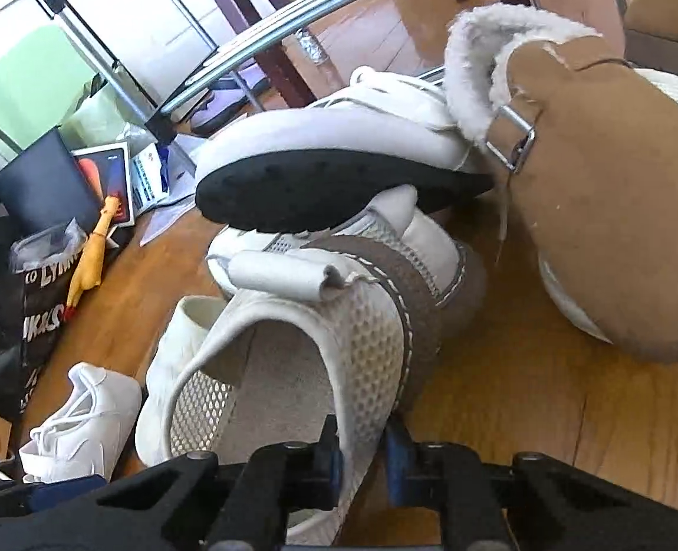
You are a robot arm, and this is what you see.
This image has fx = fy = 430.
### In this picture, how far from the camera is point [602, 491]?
0.065 metres.

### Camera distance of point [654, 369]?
Around 0.205 metres.

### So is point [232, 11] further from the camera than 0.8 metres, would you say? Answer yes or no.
no

